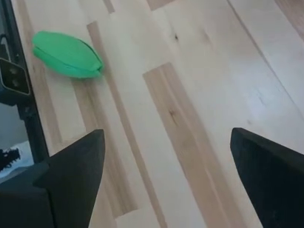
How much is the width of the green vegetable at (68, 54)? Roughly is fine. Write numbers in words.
Five centimetres
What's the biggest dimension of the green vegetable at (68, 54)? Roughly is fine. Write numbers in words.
Nine centimetres
